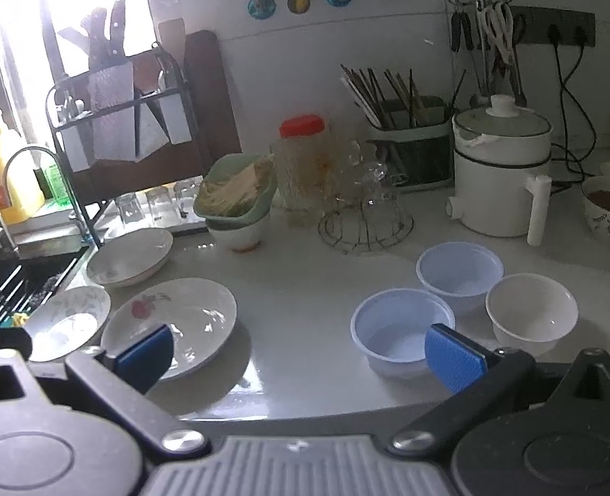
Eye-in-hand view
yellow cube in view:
No.
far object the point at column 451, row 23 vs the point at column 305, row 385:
point at column 451, row 23
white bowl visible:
Yes.
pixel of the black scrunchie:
Black scrunchie not found.
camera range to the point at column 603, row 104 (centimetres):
74
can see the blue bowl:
Yes.
